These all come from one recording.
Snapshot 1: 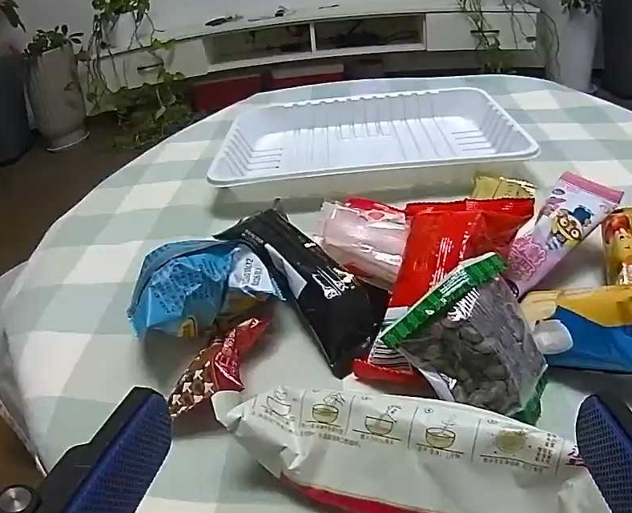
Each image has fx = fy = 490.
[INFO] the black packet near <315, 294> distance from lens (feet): 1
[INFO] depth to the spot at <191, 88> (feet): 7
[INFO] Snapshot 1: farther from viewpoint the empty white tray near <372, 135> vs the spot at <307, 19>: spot at <307, 19>
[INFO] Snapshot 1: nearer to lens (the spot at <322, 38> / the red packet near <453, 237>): red packet near <453, 237>
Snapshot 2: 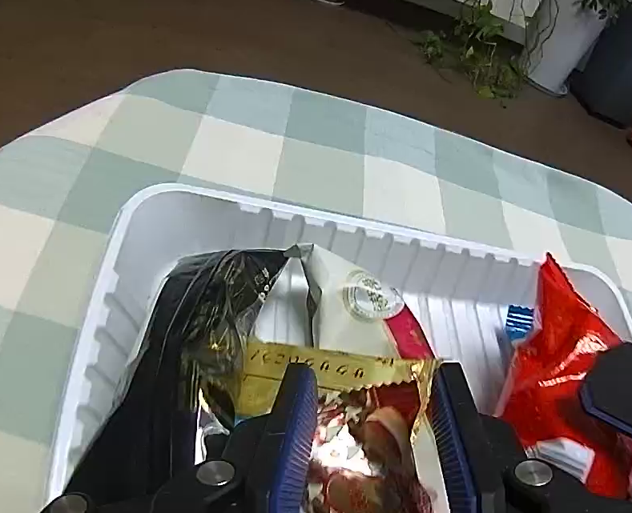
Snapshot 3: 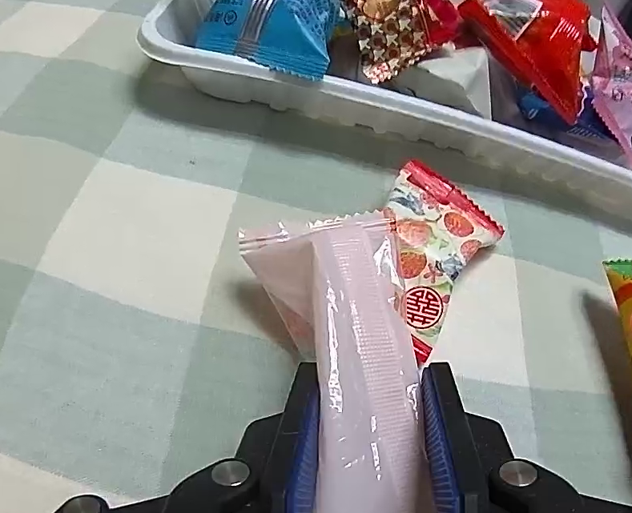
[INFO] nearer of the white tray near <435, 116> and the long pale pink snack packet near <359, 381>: long pale pink snack packet
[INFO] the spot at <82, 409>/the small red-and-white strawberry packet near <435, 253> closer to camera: spot at <82, 409>
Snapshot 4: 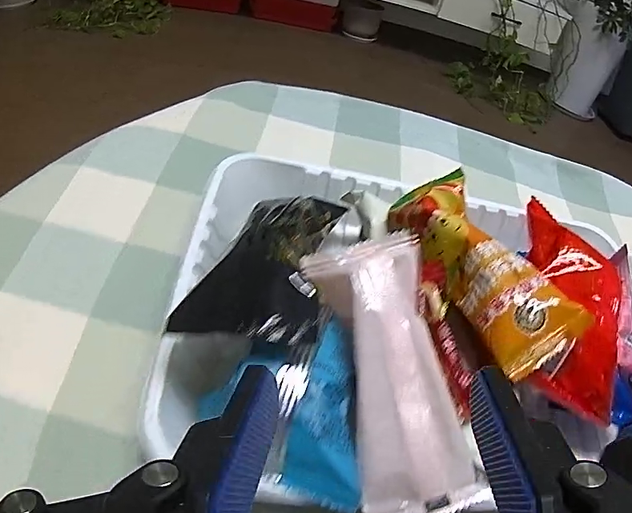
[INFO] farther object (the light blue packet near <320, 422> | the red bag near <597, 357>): red bag
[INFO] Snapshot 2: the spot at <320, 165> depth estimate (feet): 1
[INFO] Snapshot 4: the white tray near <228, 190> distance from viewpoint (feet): 1
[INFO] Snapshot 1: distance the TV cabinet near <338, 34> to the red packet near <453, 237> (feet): 7
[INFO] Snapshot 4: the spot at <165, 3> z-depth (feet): 6
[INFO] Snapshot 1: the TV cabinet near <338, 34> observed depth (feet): 7
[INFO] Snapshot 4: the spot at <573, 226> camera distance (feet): 1
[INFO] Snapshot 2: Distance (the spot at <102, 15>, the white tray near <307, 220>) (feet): 5
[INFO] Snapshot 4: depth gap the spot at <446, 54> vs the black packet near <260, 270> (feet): 6
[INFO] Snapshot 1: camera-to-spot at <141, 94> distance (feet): 7
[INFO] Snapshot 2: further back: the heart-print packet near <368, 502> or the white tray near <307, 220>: white tray
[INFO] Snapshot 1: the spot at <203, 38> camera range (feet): 7
